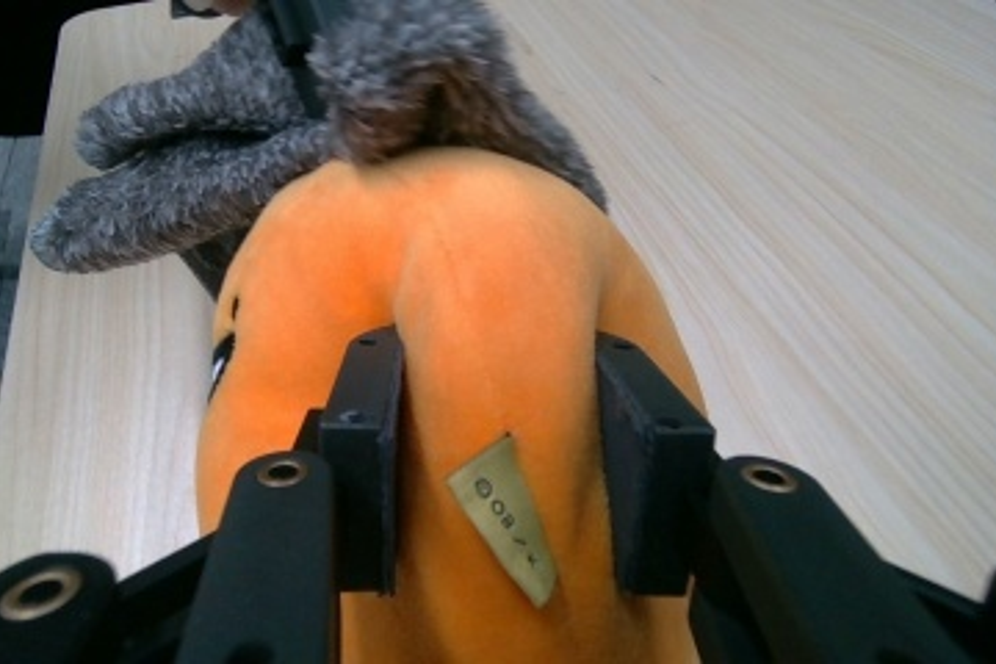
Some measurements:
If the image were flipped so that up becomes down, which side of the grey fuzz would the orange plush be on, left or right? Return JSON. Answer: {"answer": "right"}
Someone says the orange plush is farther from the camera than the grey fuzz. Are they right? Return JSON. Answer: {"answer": "no"}
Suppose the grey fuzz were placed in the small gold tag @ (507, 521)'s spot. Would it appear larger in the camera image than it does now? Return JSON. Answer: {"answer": "yes"}
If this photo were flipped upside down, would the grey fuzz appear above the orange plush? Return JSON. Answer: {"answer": "no"}
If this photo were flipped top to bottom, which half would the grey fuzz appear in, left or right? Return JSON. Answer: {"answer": "left"}
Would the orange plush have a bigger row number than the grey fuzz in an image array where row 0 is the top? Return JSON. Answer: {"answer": "yes"}
